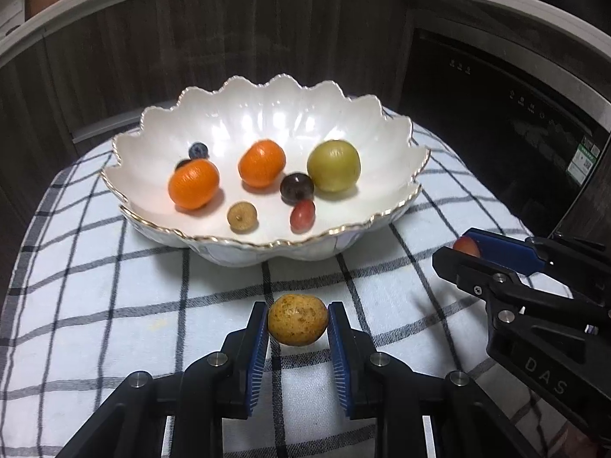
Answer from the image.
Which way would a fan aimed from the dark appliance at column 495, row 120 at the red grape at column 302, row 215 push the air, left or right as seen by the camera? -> left
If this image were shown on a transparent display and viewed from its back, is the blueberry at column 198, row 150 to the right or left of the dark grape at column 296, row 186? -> right
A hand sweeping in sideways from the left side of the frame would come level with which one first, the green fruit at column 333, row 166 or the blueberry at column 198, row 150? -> the blueberry
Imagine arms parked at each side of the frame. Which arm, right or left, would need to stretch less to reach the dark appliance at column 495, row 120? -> right
